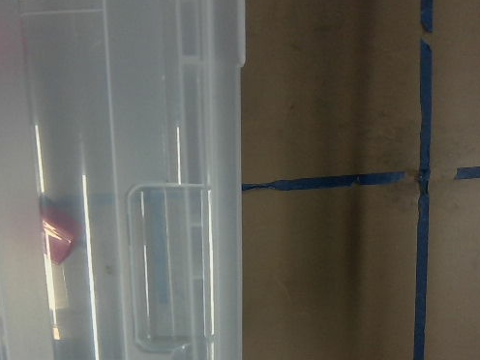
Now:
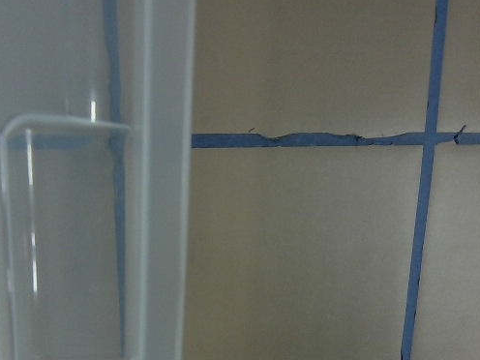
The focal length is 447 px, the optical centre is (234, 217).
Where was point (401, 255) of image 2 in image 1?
out of view
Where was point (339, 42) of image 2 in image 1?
out of view
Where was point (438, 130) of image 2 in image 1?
out of view
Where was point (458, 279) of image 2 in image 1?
out of view
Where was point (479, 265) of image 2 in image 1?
out of view
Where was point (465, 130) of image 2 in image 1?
out of view
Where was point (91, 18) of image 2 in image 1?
[411, 82]
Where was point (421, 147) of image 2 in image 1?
out of view
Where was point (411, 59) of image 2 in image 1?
out of view
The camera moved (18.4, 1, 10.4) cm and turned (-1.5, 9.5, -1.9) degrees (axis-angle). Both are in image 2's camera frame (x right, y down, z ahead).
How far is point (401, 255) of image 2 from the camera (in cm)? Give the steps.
Match in image 1: out of view, so can't triangulate
Estimated depth ≈ 37.6 cm
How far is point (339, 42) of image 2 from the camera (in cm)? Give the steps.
Match in image 1: out of view, so can't triangulate
Estimated depth ≈ 32.5 cm
